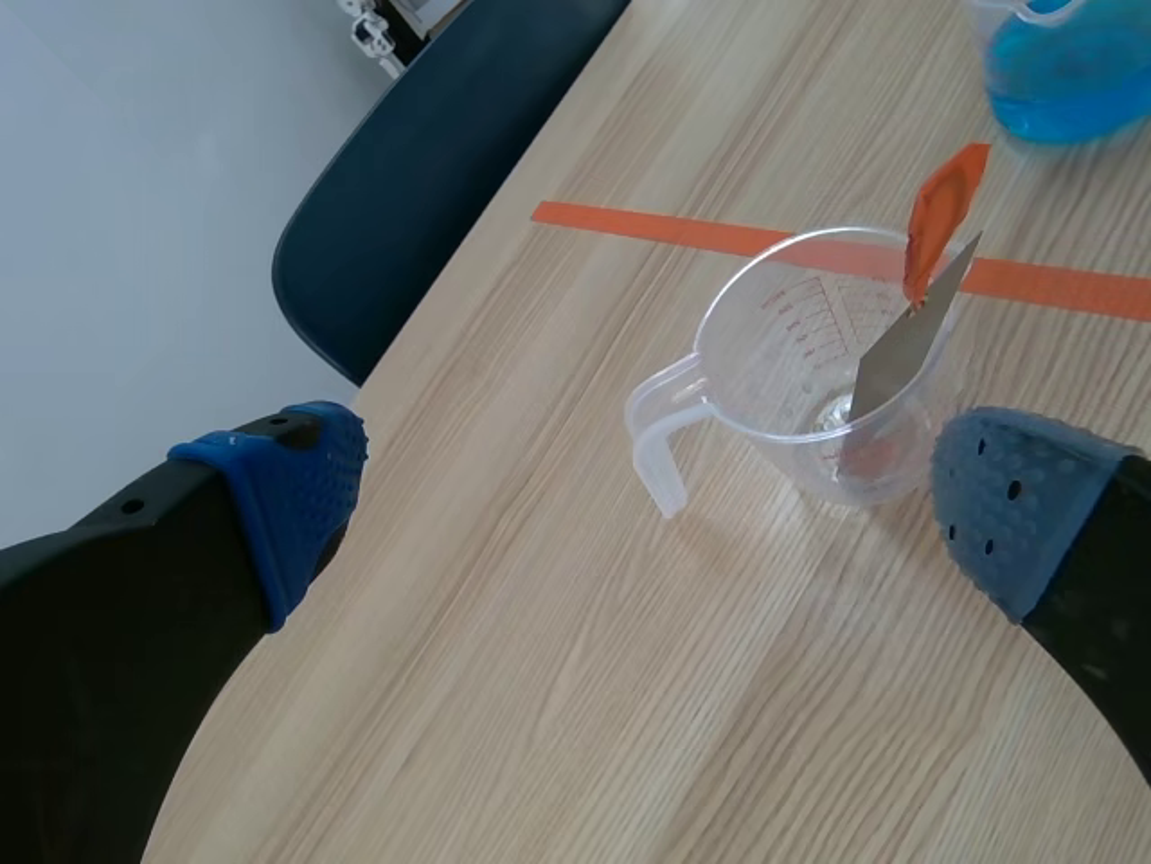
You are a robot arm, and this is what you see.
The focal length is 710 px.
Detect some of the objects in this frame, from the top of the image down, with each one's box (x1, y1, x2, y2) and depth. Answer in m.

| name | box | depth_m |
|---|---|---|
| container with blue liquid | [968, 0, 1151, 144] | 0.302 |
| dark blue chair | [273, 0, 629, 383] | 0.646 |
| orange tape strip | [532, 202, 1151, 322] | 0.287 |
| clear plastic measuring cup | [626, 229, 962, 517] | 0.317 |

